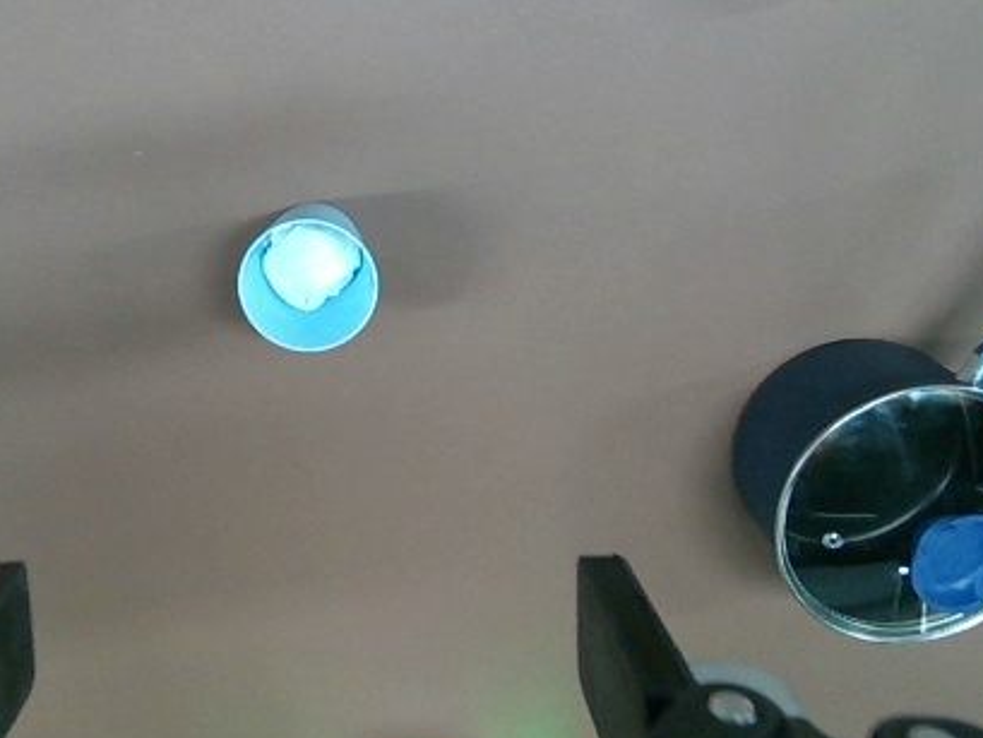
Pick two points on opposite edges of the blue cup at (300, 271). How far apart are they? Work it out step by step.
True size ≈ 8.4 cm
Opposite edges: (274, 224), (341, 343)
Apparent size = √((341 - 274)² + (343 - 224)²) = 137 px
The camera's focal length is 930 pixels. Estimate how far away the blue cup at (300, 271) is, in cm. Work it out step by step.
Depth = focal length · true size / apparent size = 930 · 8.4 / 137 = 57.0 cm
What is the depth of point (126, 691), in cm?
67.5
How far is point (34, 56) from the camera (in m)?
0.56
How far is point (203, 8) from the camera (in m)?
0.55
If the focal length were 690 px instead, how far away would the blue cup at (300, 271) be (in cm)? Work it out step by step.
Depth = focal length · true size / apparent size = 690 · 8.4 / 137 = 42.3 cm
